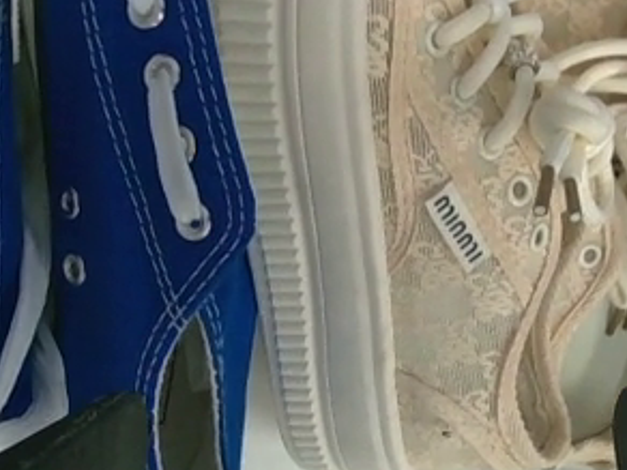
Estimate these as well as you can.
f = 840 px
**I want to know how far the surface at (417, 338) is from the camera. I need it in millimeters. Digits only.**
244

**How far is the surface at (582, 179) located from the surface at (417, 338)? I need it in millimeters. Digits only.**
70

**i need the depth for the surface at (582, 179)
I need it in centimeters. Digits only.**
25.2

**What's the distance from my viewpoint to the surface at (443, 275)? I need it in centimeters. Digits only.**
23.4

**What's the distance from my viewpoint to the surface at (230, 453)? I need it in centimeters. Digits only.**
24.0

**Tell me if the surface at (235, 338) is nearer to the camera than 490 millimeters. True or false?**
True

